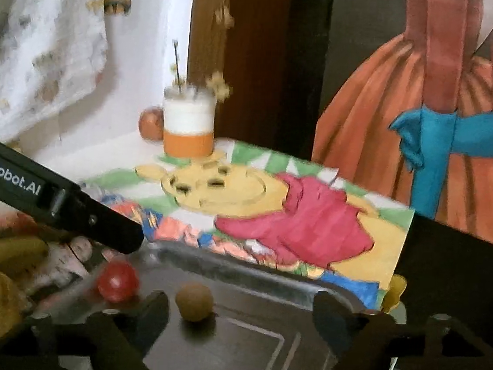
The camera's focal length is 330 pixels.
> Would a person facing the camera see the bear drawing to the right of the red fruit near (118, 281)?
No.
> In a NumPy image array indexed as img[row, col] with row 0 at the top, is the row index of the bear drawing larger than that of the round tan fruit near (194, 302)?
No.
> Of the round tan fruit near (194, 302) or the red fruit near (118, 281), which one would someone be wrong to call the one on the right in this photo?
The red fruit.
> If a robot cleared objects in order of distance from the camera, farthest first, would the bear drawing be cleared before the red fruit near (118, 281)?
Yes.
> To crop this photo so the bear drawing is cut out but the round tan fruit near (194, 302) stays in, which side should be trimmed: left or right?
Right.
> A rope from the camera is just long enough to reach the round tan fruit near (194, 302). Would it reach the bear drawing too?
No.
